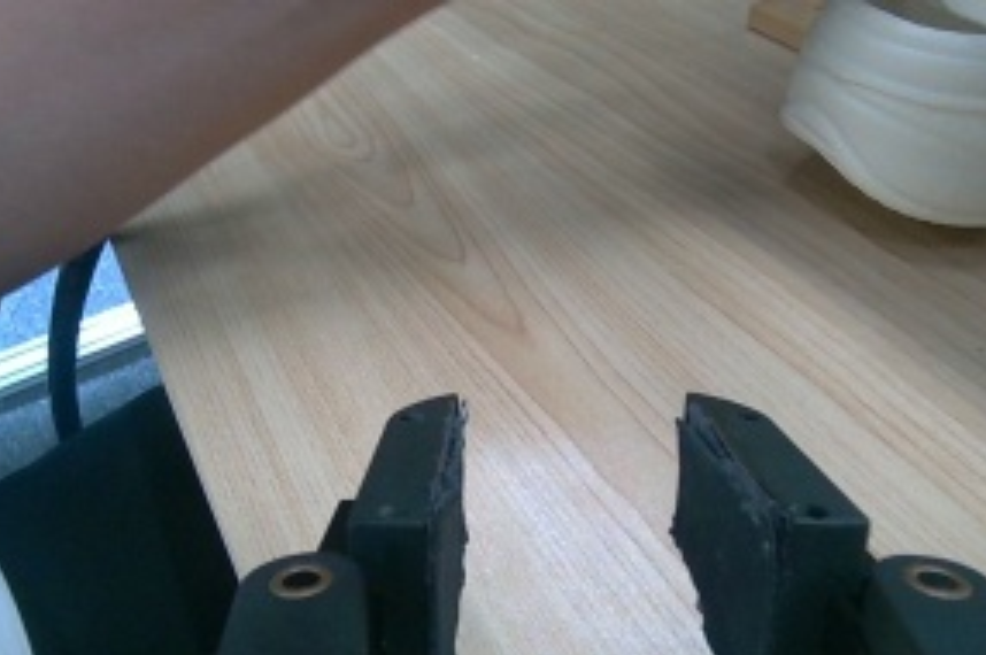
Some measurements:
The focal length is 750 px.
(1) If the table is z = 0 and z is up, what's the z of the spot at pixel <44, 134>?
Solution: about 6.4 cm
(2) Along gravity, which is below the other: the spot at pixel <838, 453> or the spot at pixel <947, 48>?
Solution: the spot at pixel <838, 453>
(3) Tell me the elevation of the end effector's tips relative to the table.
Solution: about 6.9 cm
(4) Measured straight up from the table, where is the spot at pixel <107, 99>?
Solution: about 6.8 cm
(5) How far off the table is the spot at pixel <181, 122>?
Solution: about 5.6 cm
